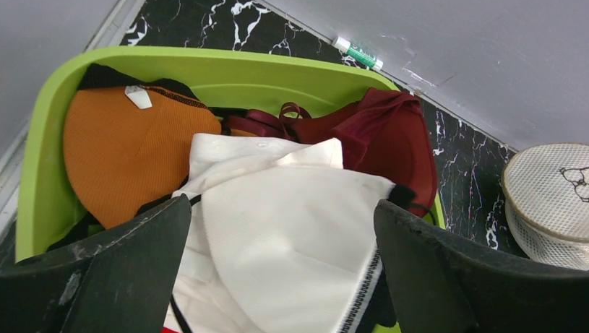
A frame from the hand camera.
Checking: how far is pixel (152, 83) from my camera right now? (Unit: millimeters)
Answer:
263 millimetres.
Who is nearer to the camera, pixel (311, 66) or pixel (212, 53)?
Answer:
Pixel (212, 53).
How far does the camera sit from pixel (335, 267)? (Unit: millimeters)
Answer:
204 millimetres.
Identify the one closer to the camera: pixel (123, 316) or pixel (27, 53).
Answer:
Pixel (123, 316).
